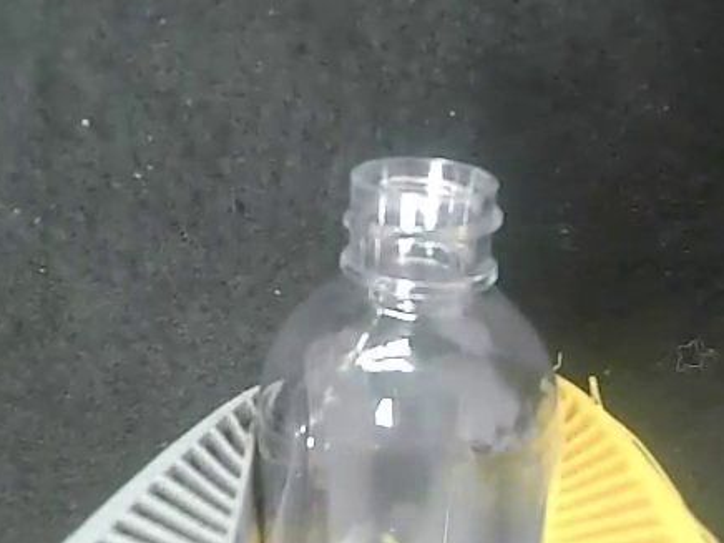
* **the spot at pixel column 503, row 435 z-depth:** 0.100m.
* **the spot at pixel column 77, row 165 z-depth:** 0.135m.
* **the spot at pixel column 243, row 412 z-depth:** 0.116m.
* **the spot at pixel column 210, row 20 z-depth:** 0.124m.
* **the spot at pixel column 88, row 191 z-depth:** 0.137m.
* **the spot at pixel column 689, row 321 z-depth:** 0.135m.
* **the spot at pixel column 689, row 321 distance from the spot at pixel column 210, row 20:** 0.098m.
* **line length the spot at pixel column 410, row 480 to the spot at pixel column 243, row 412:** 0.031m.
